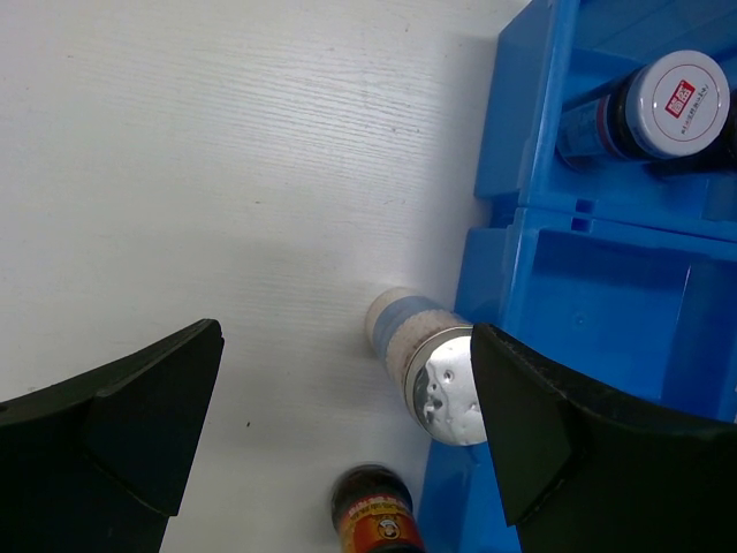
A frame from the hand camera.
Q1. Need depth of pixel [259, 514] from the camera.
A. 202 millimetres
B. 371 millimetres
C. 110 millimetres
D. 681 millimetres
A1. B

Q2. Distance of pixel [681, 409] from camera < 890 millimetres?
A. No
B. Yes
A2. B

Q3. What's the depth of pixel [688, 191] in this frame?
A. 252 millimetres
B. 380 millimetres
A3. B

Q4. Find the depth of pixel [433, 52].
A. 56 millimetres
B. 339 millimetres
C. 187 millimetres
D. 103 millimetres
A4. B

Q5. How much distance separates the camera from pixel [408, 181]?
A. 350 millimetres
B. 705 millimetres
C. 86 millimetres
D. 174 millimetres
A5. A

